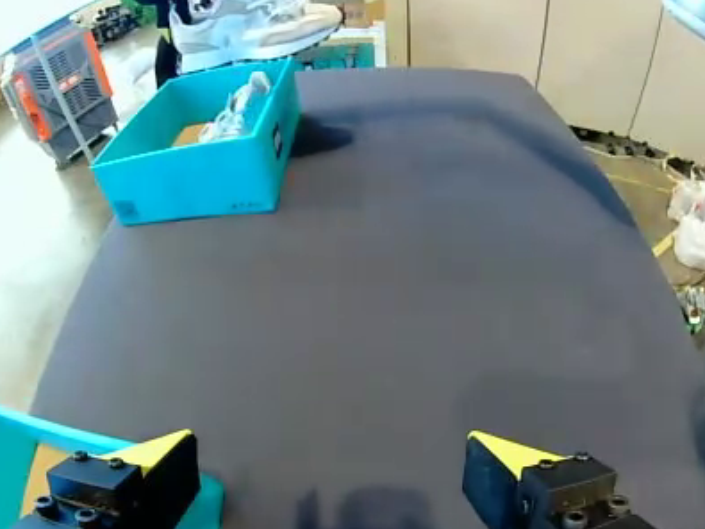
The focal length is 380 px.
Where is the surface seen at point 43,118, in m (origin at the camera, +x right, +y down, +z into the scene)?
(-2.419, -1.237, 2.092)

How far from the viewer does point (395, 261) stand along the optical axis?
506 mm

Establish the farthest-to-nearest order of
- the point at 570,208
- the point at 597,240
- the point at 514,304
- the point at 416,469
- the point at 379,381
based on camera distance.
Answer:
the point at 570,208 → the point at 597,240 → the point at 514,304 → the point at 379,381 → the point at 416,469

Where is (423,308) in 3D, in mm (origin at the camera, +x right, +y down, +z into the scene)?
(88, 53, 455)

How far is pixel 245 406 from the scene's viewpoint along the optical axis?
380 mm

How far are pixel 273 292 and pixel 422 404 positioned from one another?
0.235 meters

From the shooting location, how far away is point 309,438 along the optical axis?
35.4 centimetres

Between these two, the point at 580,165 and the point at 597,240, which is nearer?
the point at 597,240

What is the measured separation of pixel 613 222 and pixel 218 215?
0.680 meters

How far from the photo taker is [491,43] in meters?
1.882

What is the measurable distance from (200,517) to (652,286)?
0.666 meters

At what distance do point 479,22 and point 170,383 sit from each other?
2322 millimetres

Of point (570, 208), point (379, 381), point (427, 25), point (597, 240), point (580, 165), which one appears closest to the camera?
point (379, 381)

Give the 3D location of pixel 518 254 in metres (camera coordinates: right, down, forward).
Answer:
(0.238, -0.017, 0.506)

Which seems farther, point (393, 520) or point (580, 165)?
point (580, 165)

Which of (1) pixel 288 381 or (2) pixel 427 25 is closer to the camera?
(1) pixel 288 381

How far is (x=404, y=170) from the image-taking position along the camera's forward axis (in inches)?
25.44

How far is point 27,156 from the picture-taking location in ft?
9.749

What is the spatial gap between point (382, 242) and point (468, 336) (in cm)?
18.4

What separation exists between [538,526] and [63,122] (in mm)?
3501

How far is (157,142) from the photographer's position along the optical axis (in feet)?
2.322

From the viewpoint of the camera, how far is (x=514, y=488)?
0.244ft

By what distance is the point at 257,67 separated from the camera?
73.6cm
